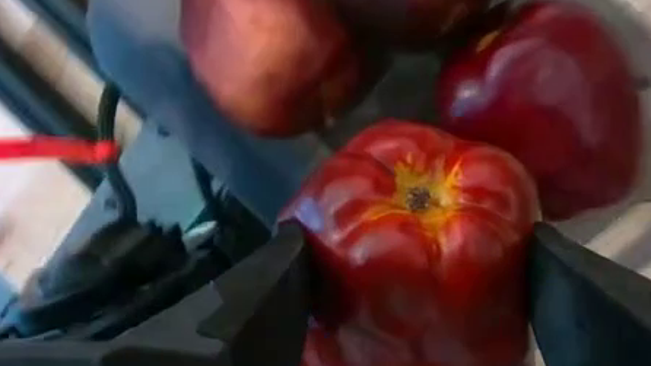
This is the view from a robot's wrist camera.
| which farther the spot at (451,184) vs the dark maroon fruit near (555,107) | dark maroon fruit near (555,107) |
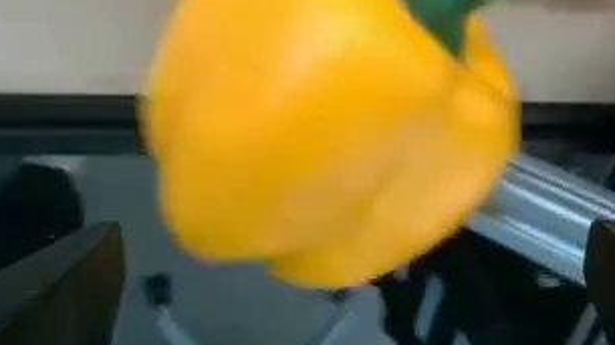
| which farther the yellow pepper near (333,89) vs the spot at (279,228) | spot at (279,228) |
